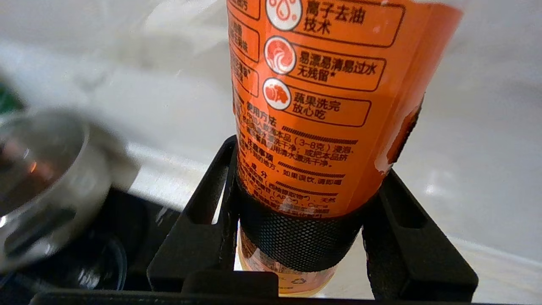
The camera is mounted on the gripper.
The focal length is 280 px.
whats closer to the camera the metal pot seen at (42, 169) or the orange detergent bottle seen at (322, 106)
Reply in plain English.
Answer:
the orange detergent bottle
What is the distance between the orange detergent bottle seen at (322, 106) and the metal pot seen at (42, 169), measured point to point? Give it in mm. Reply in plain English.
Answer:
That's roughly 524 mm.
Roughly how far is pixel (438, 138) from pixel (488, 29) in the actual scene? Give it in mm. Reply in plain English.
Answer:
Approximately 103 mm.
between pixel (62, 112) and pixel (516, 244) which is further from camera
Reply in plain English.
Answer:
Pixel (62, 112) is further.
